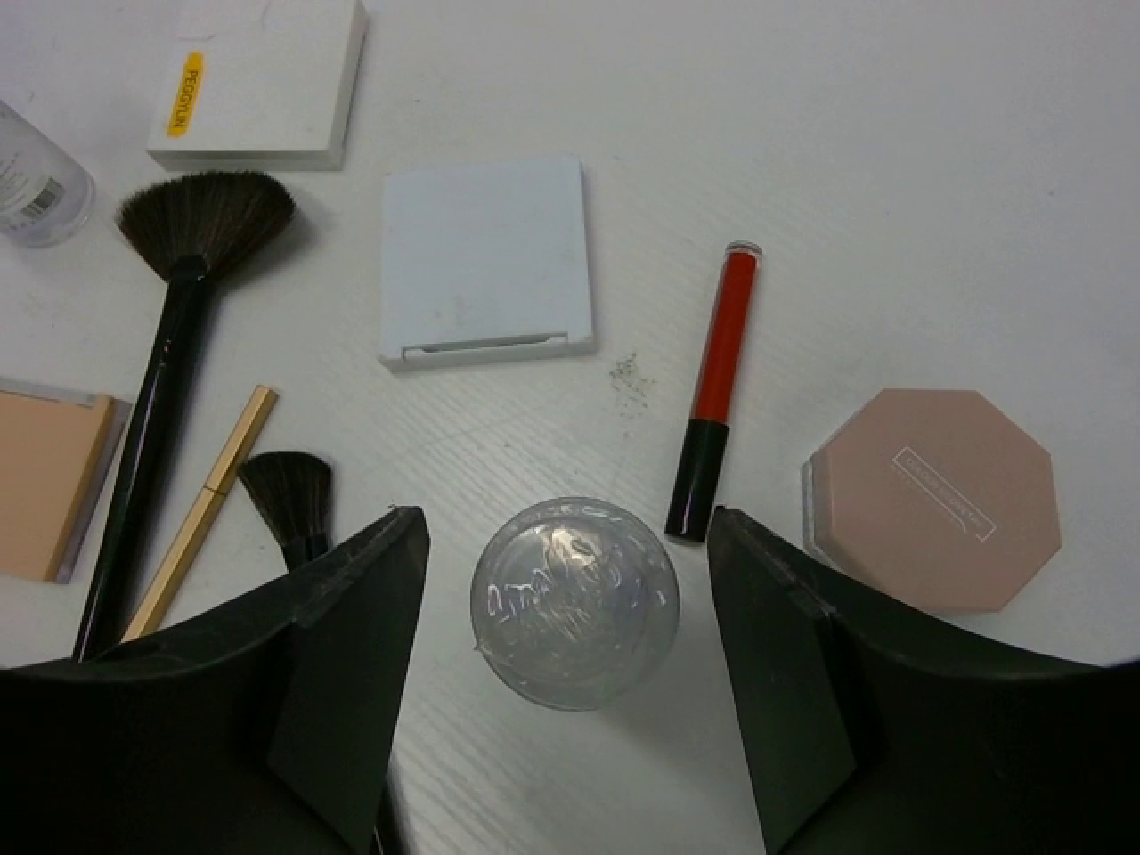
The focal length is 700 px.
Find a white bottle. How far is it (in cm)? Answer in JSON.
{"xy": [45, 187], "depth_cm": 25.9}
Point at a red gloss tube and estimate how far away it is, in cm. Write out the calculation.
Position in the image: (706, 435)
Endpoints: (684, 539), (749, 245)
Size in the image = sqrt((749 - 684)^2 + (539 - 245)^2) = 301 px
Actual size: about 10.4 cm
Depth = focal length * actual size / size in the image = 700 * 10.4 / 301 = 24.2 cm
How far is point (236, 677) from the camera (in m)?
0.067
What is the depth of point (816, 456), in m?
0.213
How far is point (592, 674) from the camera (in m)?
0.116
